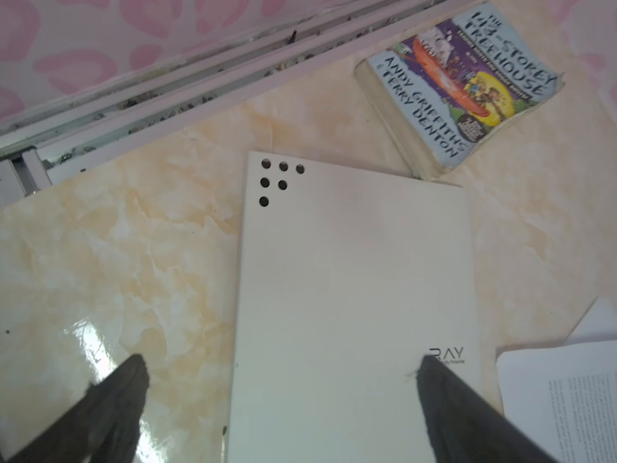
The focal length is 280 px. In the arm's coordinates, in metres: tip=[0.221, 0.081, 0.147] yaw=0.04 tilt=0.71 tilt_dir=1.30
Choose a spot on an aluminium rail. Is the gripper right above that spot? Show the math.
Aluminium rail: at (191, 89)
Spot straight below the gripper: (232, 316)
Gap right in the picture ~ -0.042 m
Gap up in the picture ~ 0.193 m
Picture right, in the arm's axes = (cos(yaw), sin(yaw)) = (cos(0.04), sin(0.04)) = (0.999, 0.040)
Picture up, in the arm's axes = (-sin(yaw), cos(yaw)) = (-0.040, 0.999)
Move = gap right * picture right + gap up * picture up = -0.042 * (0.999, 0.040) + 0.193 * (-0.040, 0.999) = (-0.050, 0.191) m
Goal = tip + move = (0.221, 0.081) + (-0.050, 0.191) = (0.171, 0.272) m
Distance to move = sqrt((-0.050)**2 + 0.191**2) = 0.197 m
Lined up (within 0.02 m)? 0.197 >= 0.02, so no
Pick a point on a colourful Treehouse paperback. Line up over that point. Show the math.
Colourful Treehouse paperback: at (462, 84)
Spot straight below the gripper: (232, 316)
Gap right in the picture ~ 0.223 m
Gap up in the picture ~ 0.205 m
Picture right, in the arm's axes = (cos(yaw), sin(yaw)) = (cos(0.04), sin(0.04)) = (0.999, 0.040)
Picture up, in the arm's axes = (-sin(yaw), cos(yaw)) = (-0.040, 0.999)
Move = gap right * picture right + gap up * picture up = 0.223 * (0.999, 0.040) + 0.205 * (-0.040, 0.999) = (0.215, 0.214) m
Goal = tip + move = (0.221, 0.081) + (0.215, 0.214) = (0.436, 0.295) m
Distance to move = sqrt(0.215**2 + 0.214**2) = 0.303 m
Lined up before moving (within 0.02 m)? 0.303 >= 0.02, so no
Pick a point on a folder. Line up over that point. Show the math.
Folder: at (353, 286)
Spot straight below the gripper: (232, 316)
Gap right in the picture ~ 0.106 m
Gap up in the picture ~ 0.020 m
Picture right, in the arm's axes = (cos(yaw), sin(yaw)) = (cos(0.04), sin(0.04)) = (0.999, 0.040)
Picture up, in the arm's axes = (-sin(yaw), cos(yaw)) = (-0.040, 0.999)
Move = gap right * picture right + gap up * picture up = 0.106 * (0.999, 0.040) + 0.020 * (-0.040, 0.999) = (0.105, 0.024) m
Goal = tip + move = (0.221, 0.081) + (0.105, 0.024) = (0.326, 0.105) m
Distance to move = sqrt(0.105**2 + 0.024**2) = 0.108 m
Lined up before moving (within 0.02 m)? 0.108 >= 0.02, so no
